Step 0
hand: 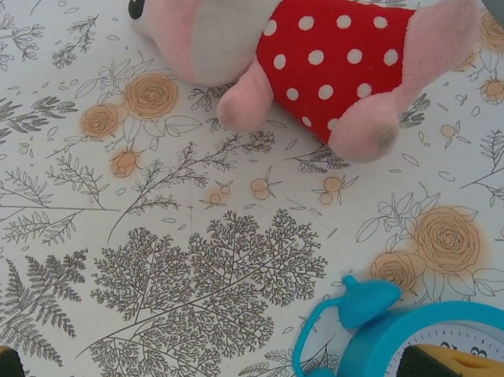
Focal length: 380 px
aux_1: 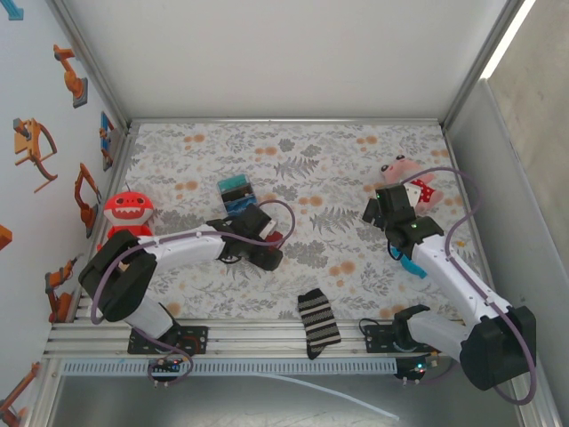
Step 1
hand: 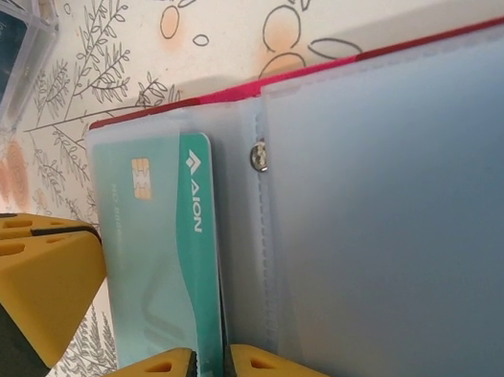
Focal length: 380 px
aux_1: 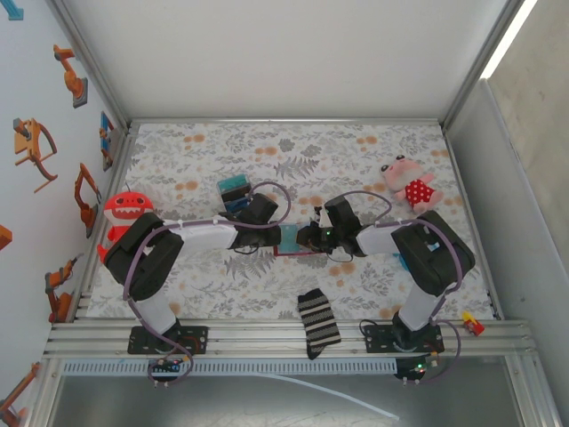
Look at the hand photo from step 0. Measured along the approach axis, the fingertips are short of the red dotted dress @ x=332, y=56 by 16 centimeters.
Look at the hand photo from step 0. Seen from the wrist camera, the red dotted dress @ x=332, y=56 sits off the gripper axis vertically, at 7 centimeters up.
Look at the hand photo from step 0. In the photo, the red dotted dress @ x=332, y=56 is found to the right of the gripper.
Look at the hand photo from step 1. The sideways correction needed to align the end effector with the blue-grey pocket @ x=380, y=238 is 3 centimeters to the right.
